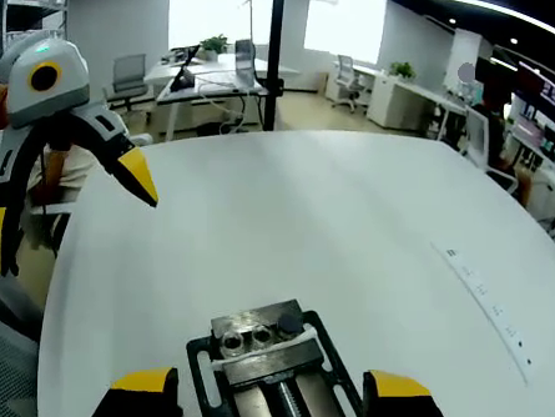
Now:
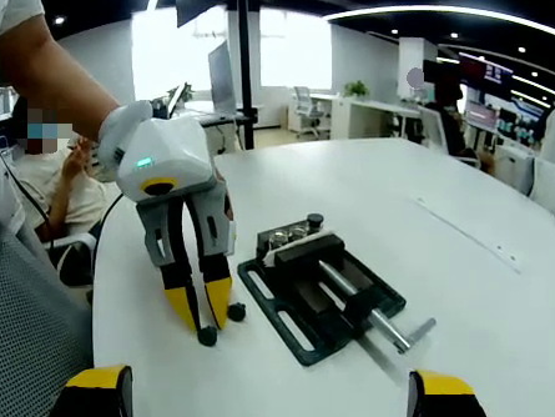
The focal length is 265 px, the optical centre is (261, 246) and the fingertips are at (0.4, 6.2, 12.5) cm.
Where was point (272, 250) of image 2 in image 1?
[222, 356]
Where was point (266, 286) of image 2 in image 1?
[215, 381]
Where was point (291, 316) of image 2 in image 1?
out of view
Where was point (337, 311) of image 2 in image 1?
out of view
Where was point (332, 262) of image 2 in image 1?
[297, 380]
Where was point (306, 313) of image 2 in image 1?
out of view
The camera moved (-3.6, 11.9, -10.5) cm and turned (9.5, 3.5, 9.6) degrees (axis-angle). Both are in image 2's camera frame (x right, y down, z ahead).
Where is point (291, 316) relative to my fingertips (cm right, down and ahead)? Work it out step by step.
In image 1: out of view, so can't triangulate
Depth: about 26.1 cm
Right of the camera: about 3.0 cm
Down from the camera: about 7.1 cm
From the fingertips = (right, down, depth) - fingertips = (3.0, 7.1, 26.1) - (0.4, 6.2, 12.5) = (2.6, 0.9, 13.6) cm
Between the fingers? no
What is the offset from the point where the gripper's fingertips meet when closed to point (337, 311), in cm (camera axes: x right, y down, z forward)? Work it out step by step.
In image 1: out of view, so can't triangulate
Depth: about 23.5 cm
Right of the camera: about 7.0 cm
Down from the camera: about 6.0 cm
From the fingertips = (right, down, depth) - fingertips = (7.0, 6.0, 23.5) - (0.4, 6.2, 12.5) = (6.6, -0.2, 11.0) cm
Between the fingers? no
